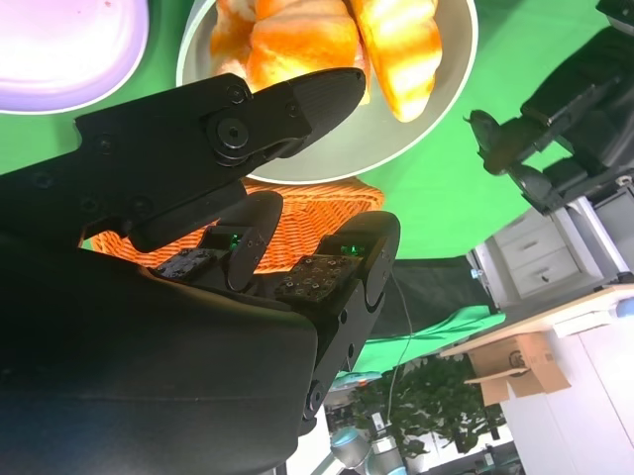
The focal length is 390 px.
Relative to the camera, the point at [589, 216] sits at a depth of 5.8 ft.
Comparing the point at [501, 189] with the point at [549, 359], the object at greater depth is the point at [549, 359].
From the look of it, the point at [446, 381] is 12.9 ft from the camera.
With the point at [49, 149] set to zero depth, the point at [549, 262] sits at 5.1 ft.
The camera depth at the point at [476, 53] is 1.2 ft.
